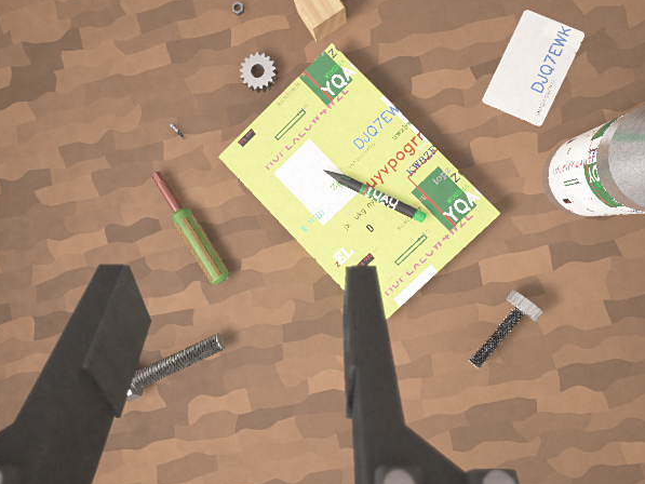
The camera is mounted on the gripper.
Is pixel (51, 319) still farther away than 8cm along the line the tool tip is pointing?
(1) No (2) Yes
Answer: (2)
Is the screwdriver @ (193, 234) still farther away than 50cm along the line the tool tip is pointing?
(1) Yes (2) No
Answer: (2)
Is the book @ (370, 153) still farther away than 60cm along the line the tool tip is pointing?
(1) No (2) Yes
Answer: (1)
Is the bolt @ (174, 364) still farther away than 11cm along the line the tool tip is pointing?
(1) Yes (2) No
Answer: (1)
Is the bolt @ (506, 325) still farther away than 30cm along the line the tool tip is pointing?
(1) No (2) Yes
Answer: (1)
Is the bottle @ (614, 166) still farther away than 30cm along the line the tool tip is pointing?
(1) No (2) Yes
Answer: (1)
